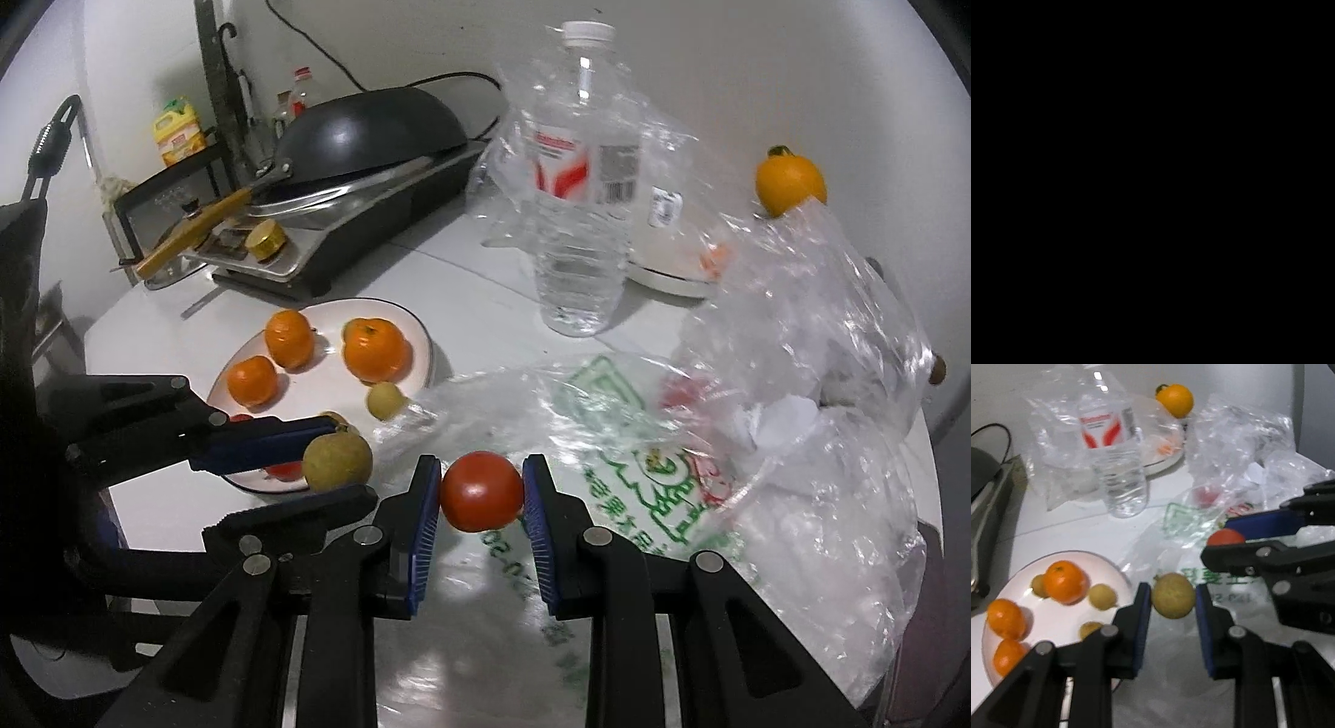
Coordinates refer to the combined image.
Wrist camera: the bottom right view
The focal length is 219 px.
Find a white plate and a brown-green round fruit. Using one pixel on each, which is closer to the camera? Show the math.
White plate: pixel (1004, 590), depth ≈ 19.0 cm
Brown-green round fruit: pixel (1174, 600), depth ≈ 10.8 cm
Depths: 10.8 < 19.0
Closer to the camera: brown-green round fruit
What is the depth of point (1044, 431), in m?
0.28
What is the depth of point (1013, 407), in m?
0.37
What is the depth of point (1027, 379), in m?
0.35
